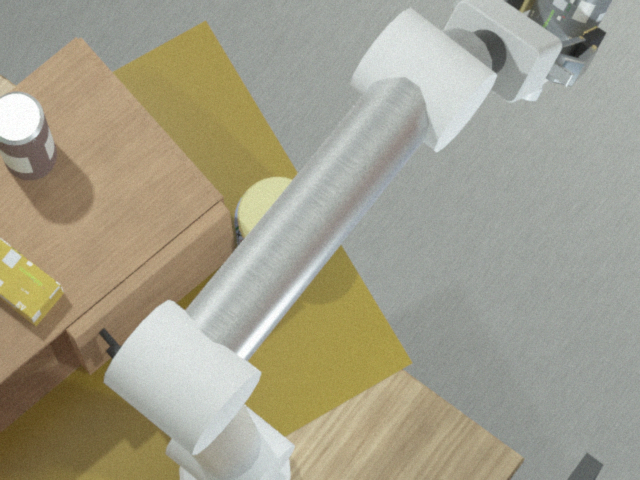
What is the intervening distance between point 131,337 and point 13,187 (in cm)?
58.6

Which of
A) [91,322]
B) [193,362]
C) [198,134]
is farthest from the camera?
[198,134]

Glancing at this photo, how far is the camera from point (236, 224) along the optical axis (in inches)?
110.97

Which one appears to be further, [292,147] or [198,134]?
[292,147]

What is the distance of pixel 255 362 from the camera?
2.864 m

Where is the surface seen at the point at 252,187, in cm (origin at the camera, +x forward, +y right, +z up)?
(280.9, -6.9, 5.3)

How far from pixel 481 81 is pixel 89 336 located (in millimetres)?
580

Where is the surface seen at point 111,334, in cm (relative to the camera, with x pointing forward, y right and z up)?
(278.1, -21.0, -9.5)

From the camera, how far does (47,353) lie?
110.81 inches

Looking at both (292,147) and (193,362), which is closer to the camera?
(193,362)

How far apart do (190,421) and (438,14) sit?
186.6 centimetres

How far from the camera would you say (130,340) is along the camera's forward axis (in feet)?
7.139

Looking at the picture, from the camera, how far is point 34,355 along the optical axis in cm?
269.1

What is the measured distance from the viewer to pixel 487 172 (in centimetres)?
389.7

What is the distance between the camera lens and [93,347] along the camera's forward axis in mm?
2770

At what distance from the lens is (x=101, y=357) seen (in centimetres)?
283.1

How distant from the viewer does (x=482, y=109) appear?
12.860ft

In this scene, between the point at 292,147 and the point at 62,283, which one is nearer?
the point at 62,283

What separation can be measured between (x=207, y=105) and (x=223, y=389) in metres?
0.810

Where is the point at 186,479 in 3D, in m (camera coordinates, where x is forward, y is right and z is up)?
(2.799, -0.135, -0.243)

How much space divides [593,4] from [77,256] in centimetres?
56.1

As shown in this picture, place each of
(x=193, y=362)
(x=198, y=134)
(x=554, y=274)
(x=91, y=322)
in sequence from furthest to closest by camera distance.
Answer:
(x=554, y=274), (x=198, y=134), (x=91, y=322), (x=193, y=362)

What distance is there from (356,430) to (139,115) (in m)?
0.400
